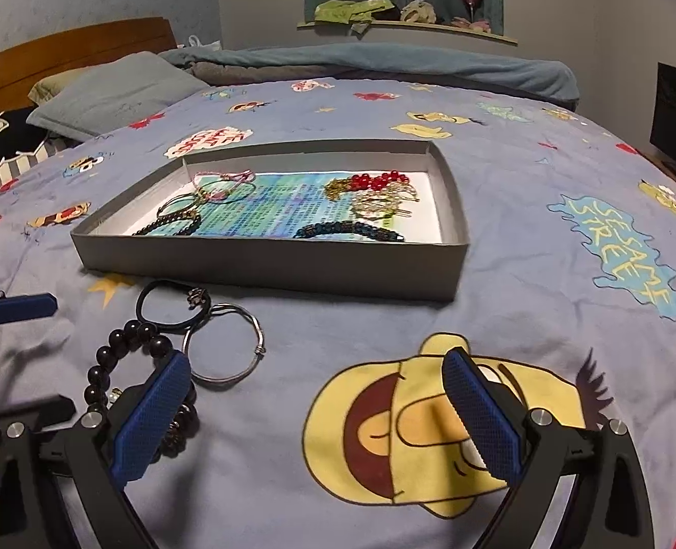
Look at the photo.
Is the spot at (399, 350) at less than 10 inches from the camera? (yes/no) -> Yes
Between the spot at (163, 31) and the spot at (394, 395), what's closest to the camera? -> The spot at (394, 395)
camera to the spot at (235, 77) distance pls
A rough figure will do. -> 43 inches
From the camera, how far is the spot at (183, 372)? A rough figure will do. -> 4 inches
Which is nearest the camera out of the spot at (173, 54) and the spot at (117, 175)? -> The spot at (117, 175)
